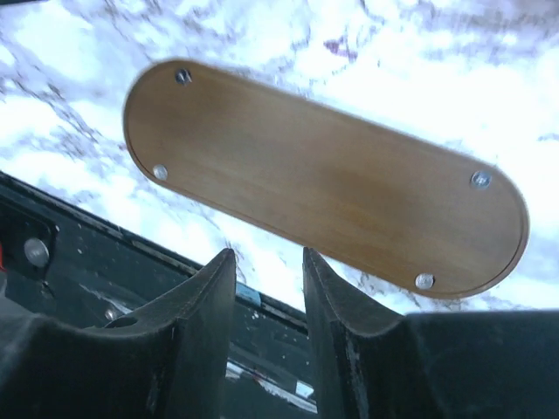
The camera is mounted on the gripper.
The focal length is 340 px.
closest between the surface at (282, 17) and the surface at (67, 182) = surface at (282, 17)
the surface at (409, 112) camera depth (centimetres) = 24.8
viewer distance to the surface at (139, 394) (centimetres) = 5.8
